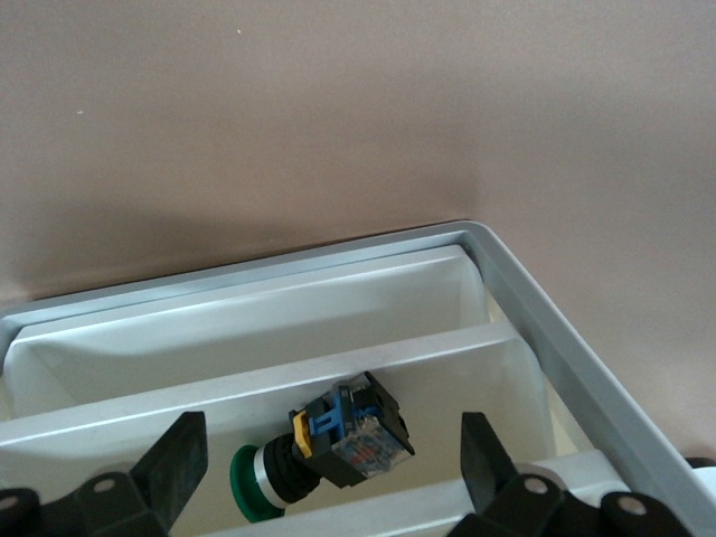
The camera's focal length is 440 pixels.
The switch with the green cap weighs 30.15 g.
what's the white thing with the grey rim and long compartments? It's a divided storage bin or tray.
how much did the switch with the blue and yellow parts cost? I can't tell its price from the photo.
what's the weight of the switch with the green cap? It weighs 30.15 g.
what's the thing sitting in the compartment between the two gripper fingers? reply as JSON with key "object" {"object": "push button switch"}
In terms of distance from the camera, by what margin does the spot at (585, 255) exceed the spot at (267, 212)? 54 mm
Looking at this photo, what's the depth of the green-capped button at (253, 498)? 192 mm
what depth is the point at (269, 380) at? 187 mm
